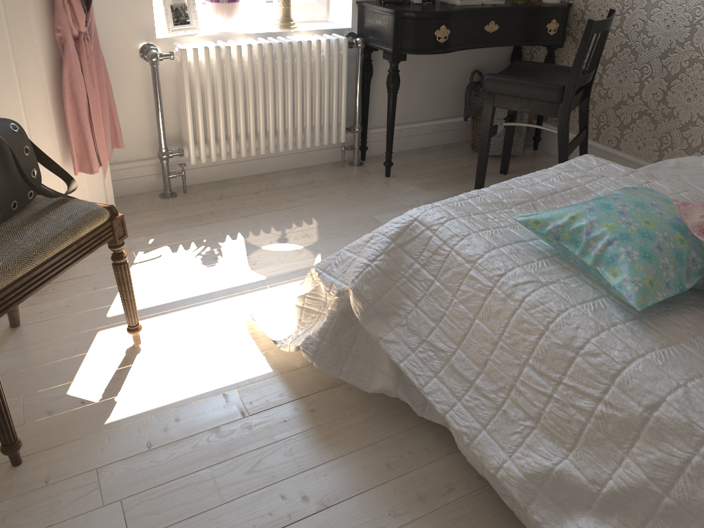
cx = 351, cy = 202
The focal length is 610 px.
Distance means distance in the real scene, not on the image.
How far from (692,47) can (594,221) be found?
1.85 metres

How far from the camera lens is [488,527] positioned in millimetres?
1295

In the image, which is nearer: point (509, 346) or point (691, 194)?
point (509, 346)

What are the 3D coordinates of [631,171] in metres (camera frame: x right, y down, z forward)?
(0.79, -0.09, 1.72)

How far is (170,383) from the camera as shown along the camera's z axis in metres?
1.67

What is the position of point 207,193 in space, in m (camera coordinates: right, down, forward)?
(-0.67, -0.04, 2.83)

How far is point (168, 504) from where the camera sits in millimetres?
1322

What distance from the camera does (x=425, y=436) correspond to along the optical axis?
1.52 meters

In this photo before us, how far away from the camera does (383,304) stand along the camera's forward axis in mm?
1480

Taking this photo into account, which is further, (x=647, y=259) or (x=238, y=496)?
(x=238, y=496)

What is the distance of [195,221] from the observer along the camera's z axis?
101 inches

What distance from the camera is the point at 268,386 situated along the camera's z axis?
1.67m

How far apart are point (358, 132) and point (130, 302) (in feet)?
5.49

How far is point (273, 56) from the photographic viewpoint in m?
2.77

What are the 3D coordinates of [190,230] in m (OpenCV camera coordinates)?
(-0.66, 0.11, 2.49)

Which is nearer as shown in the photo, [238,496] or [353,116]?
[238,496]

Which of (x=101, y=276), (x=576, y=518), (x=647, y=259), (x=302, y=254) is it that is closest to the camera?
(x=576, y=518)

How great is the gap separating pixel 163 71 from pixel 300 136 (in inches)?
26.9

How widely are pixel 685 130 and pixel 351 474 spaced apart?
2244mm

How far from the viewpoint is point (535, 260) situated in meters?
1.33

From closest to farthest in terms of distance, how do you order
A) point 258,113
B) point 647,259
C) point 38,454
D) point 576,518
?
point 576,518 → point 647,259 → point 38,454 → point 258,113

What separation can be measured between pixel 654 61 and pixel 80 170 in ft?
8.33

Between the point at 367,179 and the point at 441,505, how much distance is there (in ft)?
6.20
